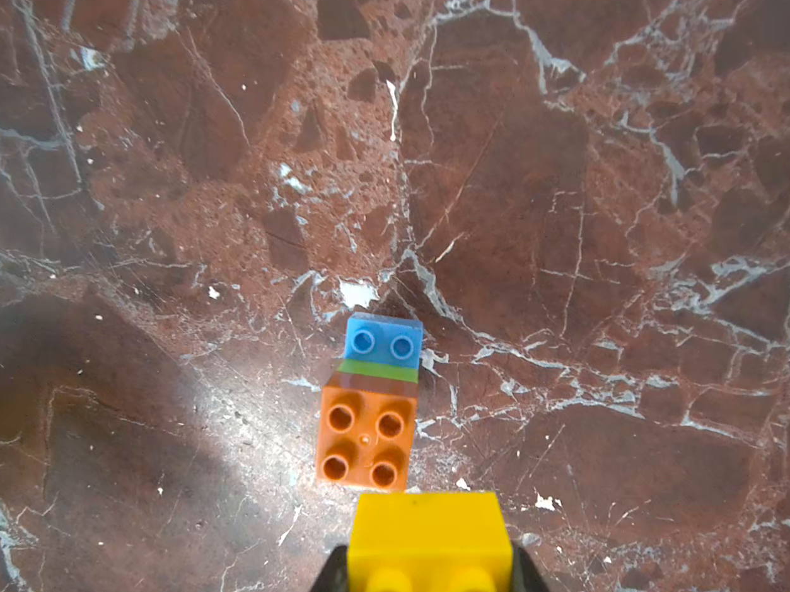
Align with the orange brick at (365, 430): left or right?

left

How far is the orange brick at (365, 430) beyond where the jaws currently end, along the gripper axis (centimetres)? Number only.

4.9

How far must the end effector travel sideways and vertically to aim directly at the yellow brick at (429, 553) (centimetres)? Number only. Positive means left and down.

[+0.0, -1.5]

